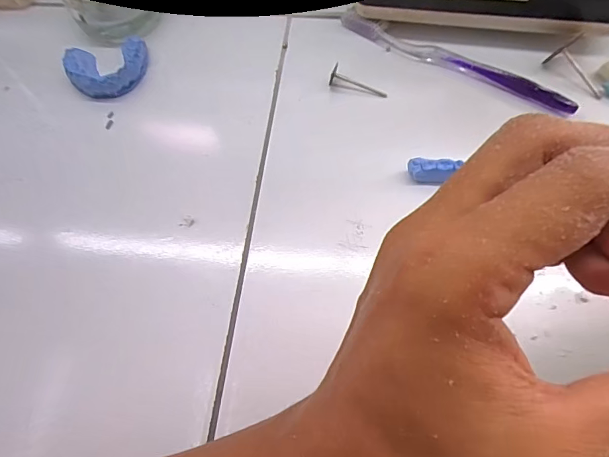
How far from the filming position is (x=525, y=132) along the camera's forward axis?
12.5 centimetres

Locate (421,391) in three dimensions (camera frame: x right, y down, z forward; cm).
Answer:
(3.3, 4.5, 11.4)

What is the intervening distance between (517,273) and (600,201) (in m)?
0.026

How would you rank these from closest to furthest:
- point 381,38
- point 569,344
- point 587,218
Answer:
1. point 587,218
2. point 569,344
3. point 381,38

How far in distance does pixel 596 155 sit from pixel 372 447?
101 millimetres

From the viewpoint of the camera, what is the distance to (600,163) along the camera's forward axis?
0.103 m

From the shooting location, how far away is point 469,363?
0.111 m

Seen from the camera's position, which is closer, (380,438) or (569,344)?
(380,438)

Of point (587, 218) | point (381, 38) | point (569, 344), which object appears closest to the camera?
point (587, 218)

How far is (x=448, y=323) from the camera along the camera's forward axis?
109mm

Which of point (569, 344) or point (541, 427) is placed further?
point (569, 344)

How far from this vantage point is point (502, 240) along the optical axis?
107 mm

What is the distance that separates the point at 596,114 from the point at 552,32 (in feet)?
0.230

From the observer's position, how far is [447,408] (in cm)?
11.1

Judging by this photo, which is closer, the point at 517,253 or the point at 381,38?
the point at 517,253

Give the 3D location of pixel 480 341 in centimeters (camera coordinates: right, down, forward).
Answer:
(4.8, 3.0, 11.1)

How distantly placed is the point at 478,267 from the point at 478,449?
0.049m

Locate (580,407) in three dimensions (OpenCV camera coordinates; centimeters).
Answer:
(7.5, 4.8, 11.1)

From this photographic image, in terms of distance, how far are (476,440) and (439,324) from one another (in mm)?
32

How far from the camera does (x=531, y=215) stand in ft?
0.348

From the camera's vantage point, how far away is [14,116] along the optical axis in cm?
99.0

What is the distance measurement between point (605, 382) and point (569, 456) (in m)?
0.024

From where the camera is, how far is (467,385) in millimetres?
110
